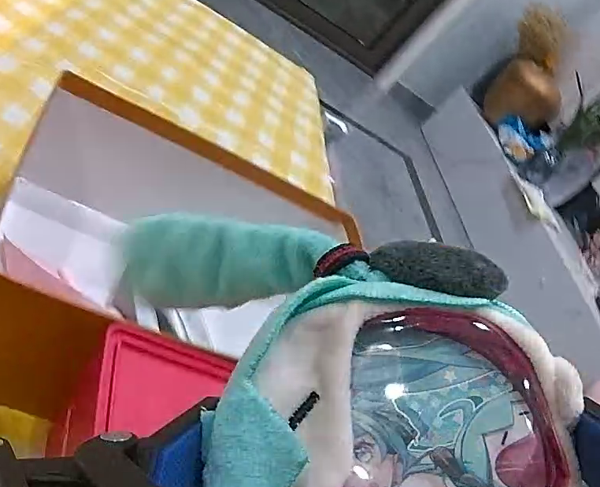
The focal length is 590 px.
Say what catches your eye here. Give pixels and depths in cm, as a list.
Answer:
- orange box [180,136]: 45.4 cm
- teal plush bag [385,435]: 11.6 cm

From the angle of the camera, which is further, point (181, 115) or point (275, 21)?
point (275, 21)

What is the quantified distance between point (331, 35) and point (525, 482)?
289.5 centimetres

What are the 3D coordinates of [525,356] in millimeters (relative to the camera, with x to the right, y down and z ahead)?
(49, 25, 120)

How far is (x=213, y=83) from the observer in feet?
2.638

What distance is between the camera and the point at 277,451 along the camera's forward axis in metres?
0.108

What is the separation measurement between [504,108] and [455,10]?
0.606m

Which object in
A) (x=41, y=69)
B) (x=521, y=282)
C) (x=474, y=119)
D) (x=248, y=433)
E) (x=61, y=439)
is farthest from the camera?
(x=474, y=119)

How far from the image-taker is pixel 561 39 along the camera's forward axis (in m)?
2.362

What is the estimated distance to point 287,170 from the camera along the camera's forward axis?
77.4cm

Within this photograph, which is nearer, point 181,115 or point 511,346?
point 511,346

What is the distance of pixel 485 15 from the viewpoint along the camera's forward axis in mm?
2634

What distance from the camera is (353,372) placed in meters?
0.123

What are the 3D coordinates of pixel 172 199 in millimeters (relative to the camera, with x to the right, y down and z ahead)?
(-108, -37, 491)

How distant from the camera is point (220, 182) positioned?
487 millimetres

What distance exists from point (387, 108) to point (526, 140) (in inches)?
28.35

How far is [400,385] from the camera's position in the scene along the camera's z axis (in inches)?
4.79

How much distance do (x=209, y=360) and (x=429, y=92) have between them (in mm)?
2826
